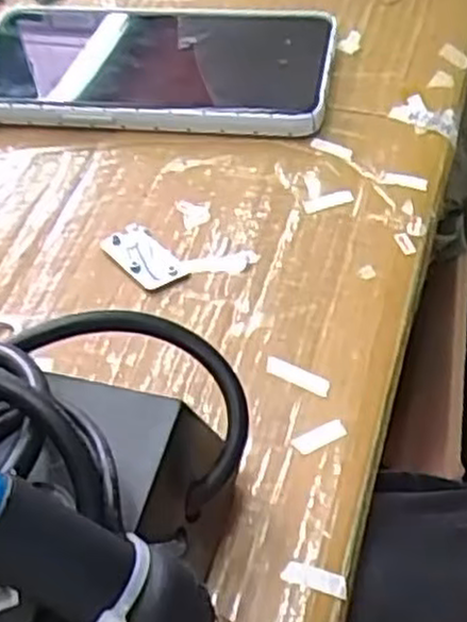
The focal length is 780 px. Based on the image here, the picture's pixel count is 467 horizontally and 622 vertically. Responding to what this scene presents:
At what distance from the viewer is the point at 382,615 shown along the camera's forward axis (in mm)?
392

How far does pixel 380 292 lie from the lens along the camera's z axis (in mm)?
283

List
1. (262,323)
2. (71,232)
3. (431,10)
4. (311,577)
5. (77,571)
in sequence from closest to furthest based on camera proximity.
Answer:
(77,571)
(311,577)
(262,323)
(71,232)
(431,10)

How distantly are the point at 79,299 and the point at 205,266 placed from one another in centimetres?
4.8

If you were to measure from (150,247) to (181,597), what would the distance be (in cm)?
16.7

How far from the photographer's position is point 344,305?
282 millimetres

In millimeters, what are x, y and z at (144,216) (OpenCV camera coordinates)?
(-35, -37, 314)

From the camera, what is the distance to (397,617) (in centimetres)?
39.1

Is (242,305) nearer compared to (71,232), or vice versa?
(242,305)

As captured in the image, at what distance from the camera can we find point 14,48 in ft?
1.24

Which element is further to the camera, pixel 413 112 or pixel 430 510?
pixel 430 510

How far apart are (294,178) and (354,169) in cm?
2.5

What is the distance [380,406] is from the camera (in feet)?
0.84

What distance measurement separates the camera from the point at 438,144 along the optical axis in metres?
0.33

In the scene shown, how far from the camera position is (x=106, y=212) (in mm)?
317

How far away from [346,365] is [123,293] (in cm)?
8.6

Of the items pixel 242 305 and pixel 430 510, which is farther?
pixel 430 510

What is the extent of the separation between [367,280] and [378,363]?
0.116 feet

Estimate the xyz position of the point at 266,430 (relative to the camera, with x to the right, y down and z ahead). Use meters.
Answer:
(0.011, 0.038, 0.252)

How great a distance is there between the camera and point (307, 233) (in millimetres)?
301

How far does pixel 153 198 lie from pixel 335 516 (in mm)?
152

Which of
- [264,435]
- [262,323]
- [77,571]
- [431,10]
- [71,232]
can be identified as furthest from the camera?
[431,10]

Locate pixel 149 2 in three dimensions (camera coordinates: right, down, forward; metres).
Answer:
(-0.044, -0.163, 0.421)
